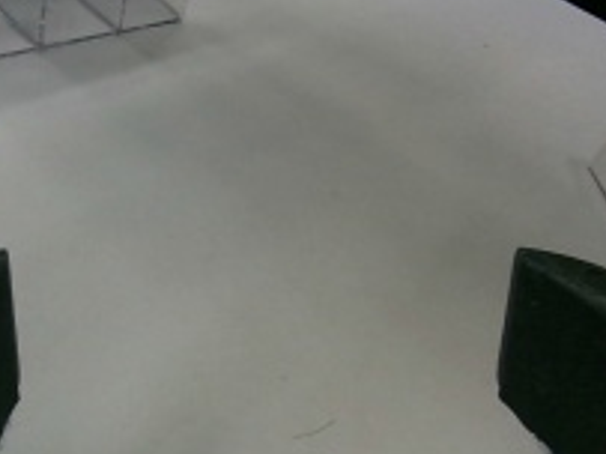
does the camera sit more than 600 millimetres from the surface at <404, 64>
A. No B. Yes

A

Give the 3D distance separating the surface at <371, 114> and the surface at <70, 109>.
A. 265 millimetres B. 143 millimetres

B

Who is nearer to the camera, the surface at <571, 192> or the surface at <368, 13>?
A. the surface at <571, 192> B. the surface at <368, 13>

A

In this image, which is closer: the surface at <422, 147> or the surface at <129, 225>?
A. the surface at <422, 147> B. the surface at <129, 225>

B

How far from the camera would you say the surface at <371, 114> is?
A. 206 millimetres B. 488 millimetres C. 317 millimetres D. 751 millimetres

C

